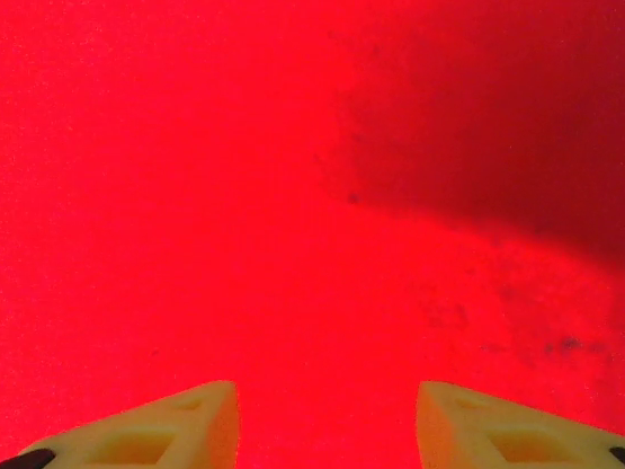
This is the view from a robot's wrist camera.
- Given pixel (392, 46) and pixel (108, 442), return the one farther from the camera.
- Pixel (392, 46) sits farther back.
- How far into the scene is pixel (498, 21), counting from the camera in cm? Roughly is fine.
- Approximately 15 cm.
- How much farther from the viewer is pixel (72, 311) than pixel (339, 126) in cm? Roughly is fine.
- 4 cm farther.
- When you look at this picture and think about how far things are from the camera, which would you say is nearer, pixel (548, 311) or pixel (330, 308)?
- Pixel (548, 311) is in front.
- Length of the straight line joining pixel (392, 46) and pixel (548, 311) in cm? Roughly is fine.
- That's roughly 11 cm.
